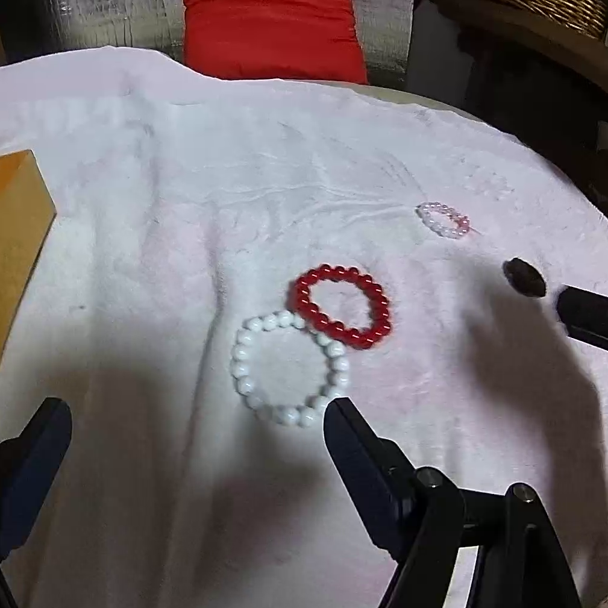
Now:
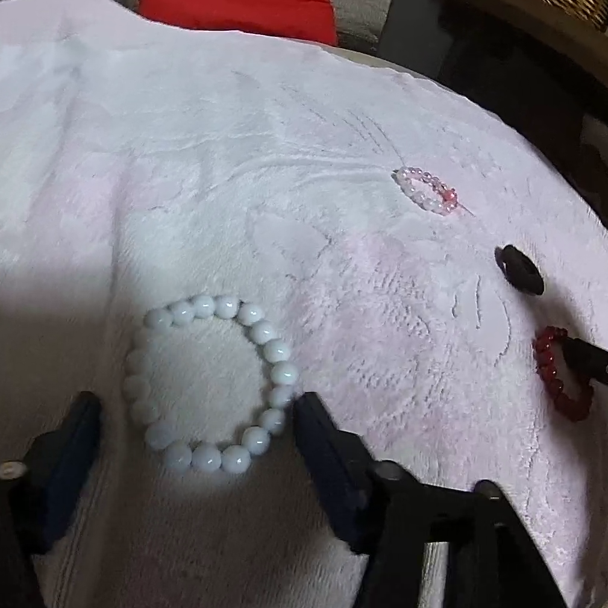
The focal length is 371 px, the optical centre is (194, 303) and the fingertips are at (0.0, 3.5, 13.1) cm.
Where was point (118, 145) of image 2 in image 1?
[202, 197]
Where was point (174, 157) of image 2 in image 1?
[248, 207]
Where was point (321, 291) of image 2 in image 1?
[364, 303]
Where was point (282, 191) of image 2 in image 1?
[331, 232]
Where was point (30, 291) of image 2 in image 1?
[153, 309]
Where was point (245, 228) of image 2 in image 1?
[307, 261]
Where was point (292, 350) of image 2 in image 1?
[346, 347]
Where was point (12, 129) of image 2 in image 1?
[103, 180]
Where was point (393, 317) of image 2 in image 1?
[417, 319]
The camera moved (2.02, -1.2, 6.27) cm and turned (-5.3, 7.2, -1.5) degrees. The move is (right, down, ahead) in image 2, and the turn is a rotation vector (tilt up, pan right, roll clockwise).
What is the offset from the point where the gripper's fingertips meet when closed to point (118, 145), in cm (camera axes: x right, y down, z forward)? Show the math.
Match in image 1: (202, 197)
Lens distortion: too large to triangulate
Depth ≈ 21.0 cm
Right of the camera ≈ -4.7 cm
Down from the camera ≈ -9.7 cm
From the fingertips = (right, down, depth) - fingertips = (-4.7, -9.7, 21.0) - (0.0, 3.5, 13.1) = (-4.7, -13.2, 7.9) cm
Between the fingers? no
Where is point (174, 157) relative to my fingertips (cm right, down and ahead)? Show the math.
Match in image 1: (248, 207)
Lens distortion: too large to triangulate
Depth ≈ 20.2 cm
Right of the camera ≈ -1.1 cm
Down from the camera ≈ -8.4 cm
From the fingertips = (right, down, depth) - fingertips = (-1.1, -8.4, 20.2) - (0.0, 3.5, 13.1) = (-1.1, -11.9, 7.1) cm
Between the fingers? no
